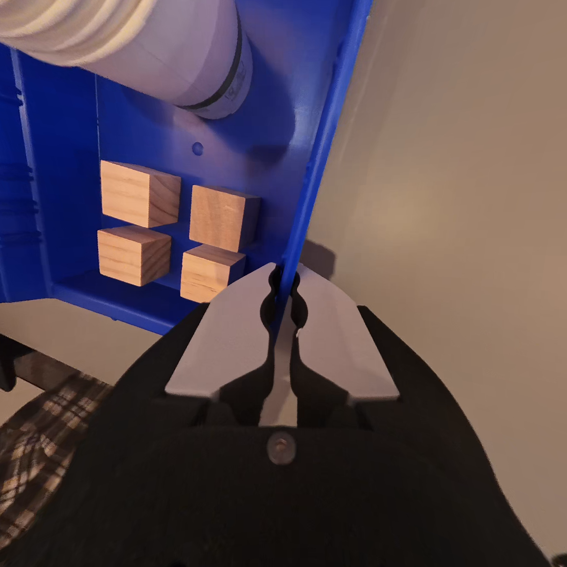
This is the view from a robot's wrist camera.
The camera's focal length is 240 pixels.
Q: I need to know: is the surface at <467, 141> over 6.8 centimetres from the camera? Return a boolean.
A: true
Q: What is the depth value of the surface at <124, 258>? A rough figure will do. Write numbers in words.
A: nineteen centimetres
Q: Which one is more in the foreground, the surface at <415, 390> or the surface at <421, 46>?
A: the surface at <415, 390>
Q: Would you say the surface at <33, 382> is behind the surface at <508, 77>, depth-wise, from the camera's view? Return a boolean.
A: true
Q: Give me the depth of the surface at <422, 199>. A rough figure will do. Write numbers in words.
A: seventeen centimetres
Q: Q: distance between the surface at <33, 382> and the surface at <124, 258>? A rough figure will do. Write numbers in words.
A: two hundred thirty-four centimetres
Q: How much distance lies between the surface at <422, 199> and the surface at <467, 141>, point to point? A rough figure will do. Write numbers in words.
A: four centimetres
